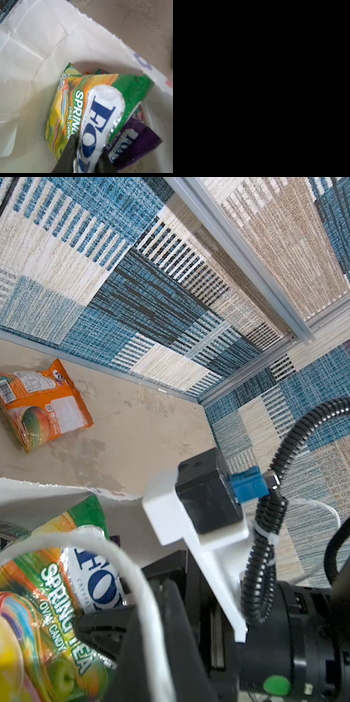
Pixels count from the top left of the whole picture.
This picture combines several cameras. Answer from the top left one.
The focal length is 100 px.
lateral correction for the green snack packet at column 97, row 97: right
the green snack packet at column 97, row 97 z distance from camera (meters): 0.08
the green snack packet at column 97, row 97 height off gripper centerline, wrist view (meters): up: 0.05
